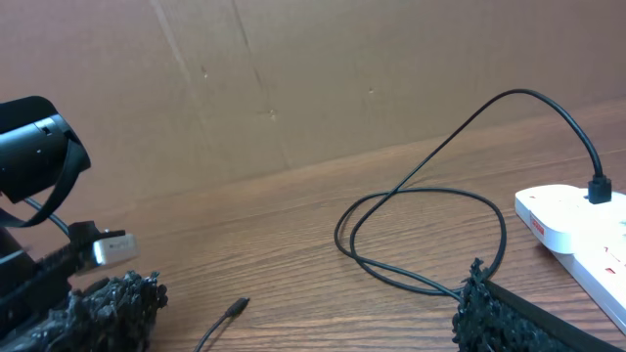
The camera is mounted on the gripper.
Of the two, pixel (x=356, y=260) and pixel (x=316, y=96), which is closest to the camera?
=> Pixel (x=356, y=260).
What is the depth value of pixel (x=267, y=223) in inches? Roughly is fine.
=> 19 inches.
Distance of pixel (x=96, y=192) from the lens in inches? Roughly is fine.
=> 30 inches.
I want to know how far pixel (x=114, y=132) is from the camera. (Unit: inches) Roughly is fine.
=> 27 inches.
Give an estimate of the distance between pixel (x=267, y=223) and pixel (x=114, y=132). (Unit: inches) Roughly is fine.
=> 17 inches.
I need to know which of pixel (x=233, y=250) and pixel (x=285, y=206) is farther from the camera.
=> Pixel (x=285, y=206).
